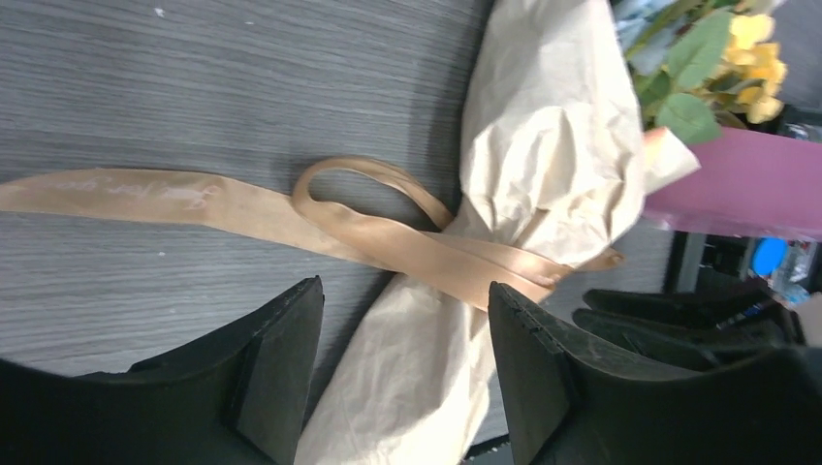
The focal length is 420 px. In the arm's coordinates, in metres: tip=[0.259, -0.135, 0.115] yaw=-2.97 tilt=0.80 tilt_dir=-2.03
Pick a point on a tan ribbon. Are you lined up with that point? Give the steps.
Tan ribbon: pixel (143, 196)
Spot straight below the gripper: (309, 227)
Gap right in the picture ≈ -0.075 m
Gap up in the picture ≈ 0.024 m
Picture right, in the arm's axes = (cos(yaw), sin(yaw)) = (cos(-2.97), sin(-2.97)) = (-0.985, -0.171)
Picture up, in the arm's axes = (-sin(yaw), cos(yaw)) = (0.171, -0.985)
Move = gap right × picture right + gap up × picture up = -0.075 × (-0.985, -0.171) + 0.024 × (0.171, -0.985) = (0.078, -0.011) m
New position = tip + move = (0.259, -0.135) + (0.078, -0.011) = (0.337, -0.146) m
Distance to move = √(0.078² + (-0.011)²) = 0.079 m
Lined up (within 0.02 m)? 0.079 ≥ 0.02, so no
